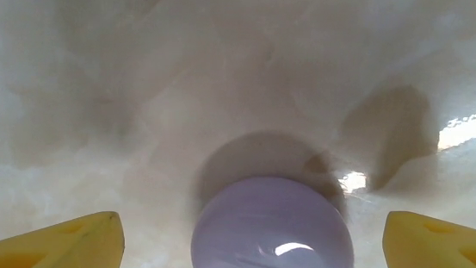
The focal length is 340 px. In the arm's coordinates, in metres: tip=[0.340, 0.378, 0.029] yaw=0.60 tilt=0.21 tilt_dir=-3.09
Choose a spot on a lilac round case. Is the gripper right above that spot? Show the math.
Lilac round case: pixel (273, 245)
Spot straight below the gripper: (253, 228)
Gap right in the image ≈ 0.005 m
Gap up in the image ≈ -0.001 m
Image right, in the arm's axes = (cos(yaw), sin(yaw)) = (cos(0.60), sin(0.60)) = (0.825, 0.565)
Image up, in the arm's axes = (-sin(yaw), cos(yaw)) = (-0.565, 0.825)
Move = gap right × image right + gap up × image up = 0.005 × (0.825, 0.565) + (-0.001) × (-0.565, 0.825) = (0.005, 0.002) m
New position = tip + move = (0.340, 0.378) + (0.005, 0.002) = (0.345, 0.380) m
Length of the move = √(0.005² + 0.002²) = 0.005 m
Lined up (within 0.02 m)? 0.005 < 0.02, so yes
